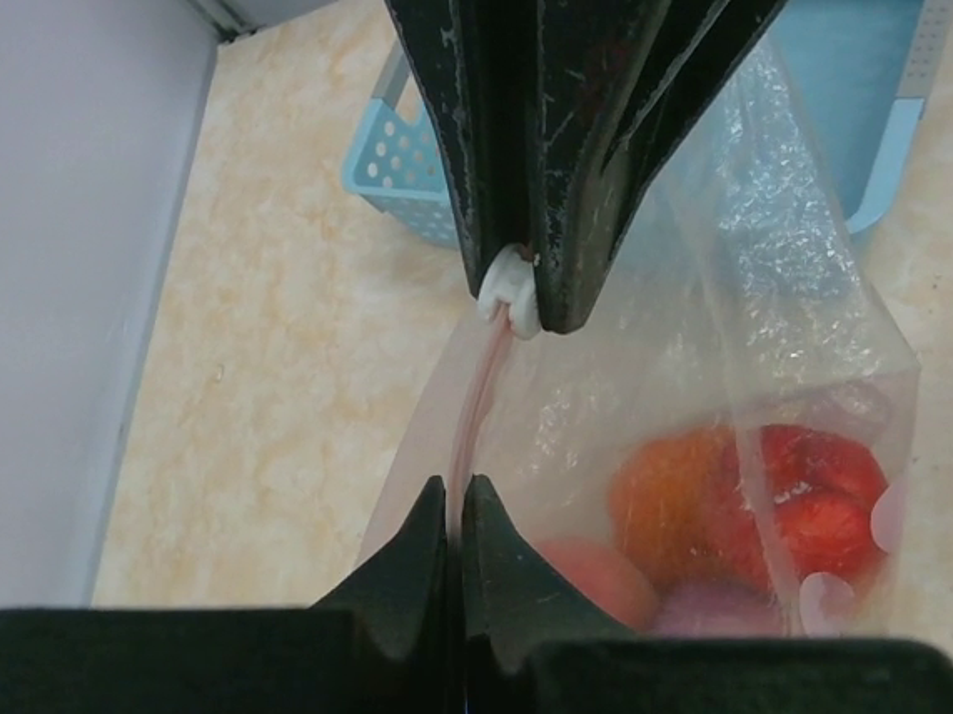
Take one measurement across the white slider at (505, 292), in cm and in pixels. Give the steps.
Actual size ≈ 1.4 cm
Edges: (500, 248), (510, 329)
Size in pixels = √((510 − 500)² + (329 − 248)²) = 82 px
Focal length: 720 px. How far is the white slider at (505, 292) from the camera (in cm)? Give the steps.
Distance from the camera = focal length × actual size / size in pixels = 720 × 1.4 / 82 = 12.3 cm
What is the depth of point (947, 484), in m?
0.32
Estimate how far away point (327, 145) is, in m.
0.58
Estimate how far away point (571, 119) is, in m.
0.09
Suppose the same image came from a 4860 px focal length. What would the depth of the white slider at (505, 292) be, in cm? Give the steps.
Distance from the camera = focal length × actual size / size in pixels = 4860 × 1.4 / 82 = 83.0 cm
